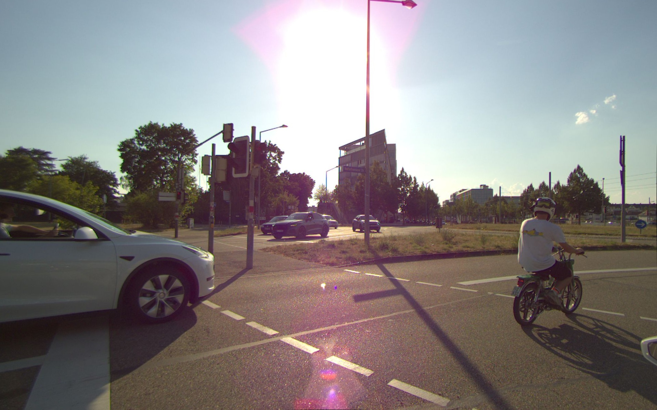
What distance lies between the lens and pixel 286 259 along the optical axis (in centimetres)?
940

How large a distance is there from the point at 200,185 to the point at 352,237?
2243 inches

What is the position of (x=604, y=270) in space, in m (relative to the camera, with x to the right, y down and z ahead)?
(6.88, 1.53, 8.46)

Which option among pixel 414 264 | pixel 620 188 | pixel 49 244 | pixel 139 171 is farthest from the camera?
pixel 139 171

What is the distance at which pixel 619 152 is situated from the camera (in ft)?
53.3

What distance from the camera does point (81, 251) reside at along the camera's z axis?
3.78 meters

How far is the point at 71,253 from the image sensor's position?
146 inches

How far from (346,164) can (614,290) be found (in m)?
8.42

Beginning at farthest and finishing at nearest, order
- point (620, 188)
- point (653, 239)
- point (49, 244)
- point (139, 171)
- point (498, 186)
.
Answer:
point (498, 186) > point (139, 171) > point (653, 239) > point (620, 188) > point (49, 244)

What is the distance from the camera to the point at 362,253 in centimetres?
990

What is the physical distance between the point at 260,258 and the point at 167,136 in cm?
7002

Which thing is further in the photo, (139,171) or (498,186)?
(498,186)

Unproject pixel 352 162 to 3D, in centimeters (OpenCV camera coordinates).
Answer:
(82, -165, 1280)

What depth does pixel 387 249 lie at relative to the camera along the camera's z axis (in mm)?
10622

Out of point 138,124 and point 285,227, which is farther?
point 138,124

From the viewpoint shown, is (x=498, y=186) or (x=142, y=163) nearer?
(x=142, y=163)

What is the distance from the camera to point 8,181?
209 ft

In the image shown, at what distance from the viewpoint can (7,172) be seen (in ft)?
207

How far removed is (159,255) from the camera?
4.24 metres

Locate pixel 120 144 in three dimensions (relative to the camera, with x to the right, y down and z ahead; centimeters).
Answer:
(-4133, -1186, 6606)

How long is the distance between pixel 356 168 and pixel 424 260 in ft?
14.9

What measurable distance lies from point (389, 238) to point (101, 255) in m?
11.2

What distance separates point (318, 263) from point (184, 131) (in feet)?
224
